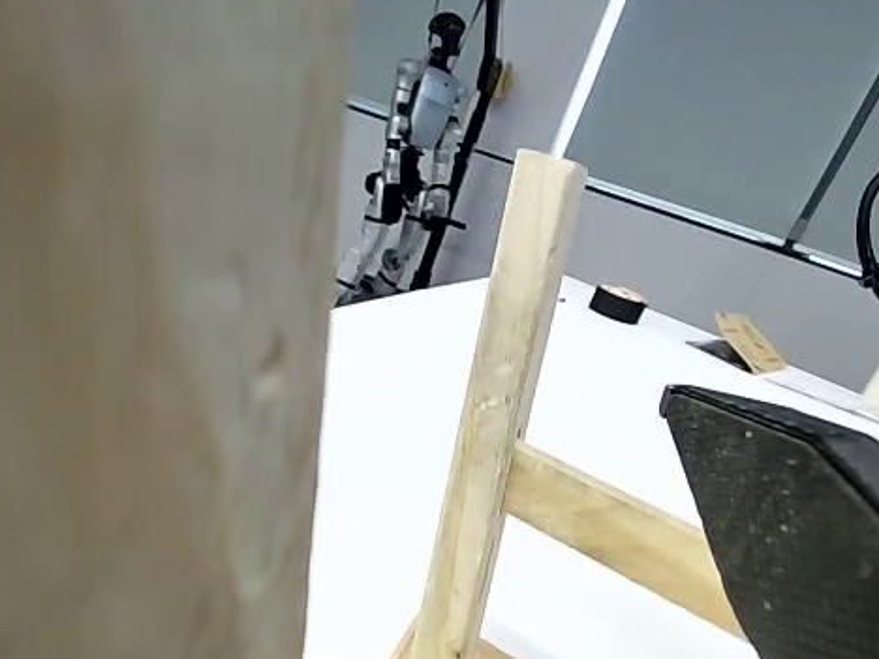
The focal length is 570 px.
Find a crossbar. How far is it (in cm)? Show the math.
Location: (609, 526)
Edge pixels: (612, 569), (648, 503)
Size in the image = √((648 − 612)² + (569 − 503)²) = 75 px
Actual size ≈ 2.6 cm
Depth = focal length × actual size / size in the image = 570 × 2.6 / 75 = 19.8 cm
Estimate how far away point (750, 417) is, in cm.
7.5
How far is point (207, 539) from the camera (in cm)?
4.7
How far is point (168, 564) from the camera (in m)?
0.044
